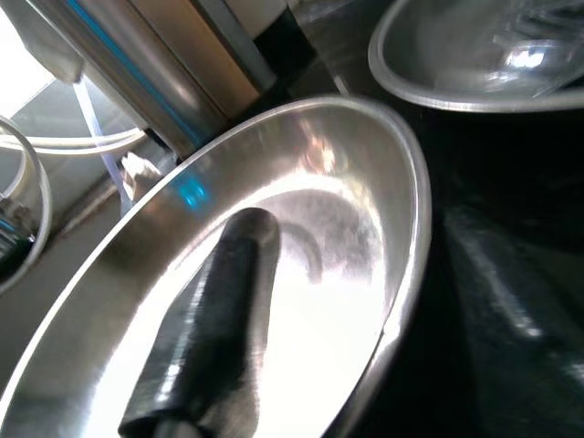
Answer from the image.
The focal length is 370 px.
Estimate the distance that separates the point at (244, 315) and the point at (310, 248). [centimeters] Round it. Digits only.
9

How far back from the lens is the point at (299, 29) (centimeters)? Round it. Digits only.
37

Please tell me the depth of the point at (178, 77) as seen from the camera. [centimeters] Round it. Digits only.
26

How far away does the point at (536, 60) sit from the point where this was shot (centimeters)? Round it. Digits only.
13

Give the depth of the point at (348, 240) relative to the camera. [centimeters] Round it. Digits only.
14

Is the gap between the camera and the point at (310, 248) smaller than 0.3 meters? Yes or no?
Yes.

